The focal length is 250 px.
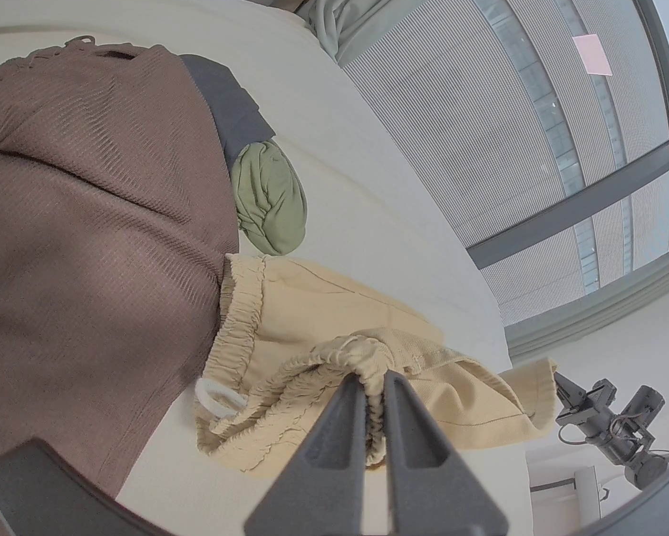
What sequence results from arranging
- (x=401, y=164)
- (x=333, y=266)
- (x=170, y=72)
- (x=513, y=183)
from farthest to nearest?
(x=513, y=183) → (x=401, y=164) → (x=333, y=266) → (x=170, y=72)

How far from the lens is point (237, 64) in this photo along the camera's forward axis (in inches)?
12.50

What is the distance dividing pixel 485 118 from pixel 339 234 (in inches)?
43.37

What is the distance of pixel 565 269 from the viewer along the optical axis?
1219mm

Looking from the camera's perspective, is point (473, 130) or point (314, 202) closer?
point (314, 202)

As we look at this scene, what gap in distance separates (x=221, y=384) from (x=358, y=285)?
0.226 metres

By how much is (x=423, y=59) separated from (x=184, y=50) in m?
1.038

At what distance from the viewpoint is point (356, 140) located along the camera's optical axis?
580mm

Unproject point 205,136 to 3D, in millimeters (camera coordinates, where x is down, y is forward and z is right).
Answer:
(-111, 189, -117)

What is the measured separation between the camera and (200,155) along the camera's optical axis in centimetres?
18.6

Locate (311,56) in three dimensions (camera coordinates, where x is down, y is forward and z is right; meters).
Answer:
(-0.651, 0.612, -0.093)

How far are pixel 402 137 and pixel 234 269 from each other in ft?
3.896

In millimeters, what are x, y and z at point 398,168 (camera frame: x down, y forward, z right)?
(-343, 787, 215)

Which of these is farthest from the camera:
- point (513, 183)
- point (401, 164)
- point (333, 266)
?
point (513, 183)

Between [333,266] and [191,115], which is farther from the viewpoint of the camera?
[333,266]

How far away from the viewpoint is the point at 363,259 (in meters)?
0.392

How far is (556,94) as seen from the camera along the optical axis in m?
0.705

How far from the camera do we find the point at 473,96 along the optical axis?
0.861m

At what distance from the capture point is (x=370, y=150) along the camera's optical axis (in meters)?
0.631

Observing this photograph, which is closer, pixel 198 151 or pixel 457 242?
pixel 198 151

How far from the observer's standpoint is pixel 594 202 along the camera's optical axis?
0.894 metres

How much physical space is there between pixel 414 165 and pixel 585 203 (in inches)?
40.95

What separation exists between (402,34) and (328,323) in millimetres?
1203
